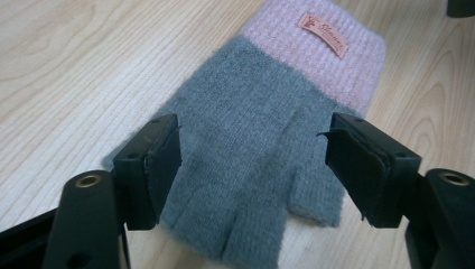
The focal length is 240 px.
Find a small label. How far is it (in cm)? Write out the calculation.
Pixel: (311, 24)
Endpoints: (303, 15), (346, 49)
Size in pixels = √((346 - 303)² + (49 - 15)²) = 55 px
True size ≈ 3.1 cm
Depth = focal length · true size / size in pixels = 240 · 3.1 / 55 = 13.5 cm
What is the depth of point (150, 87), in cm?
14.8
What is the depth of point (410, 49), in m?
0.199
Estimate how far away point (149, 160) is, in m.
0.070
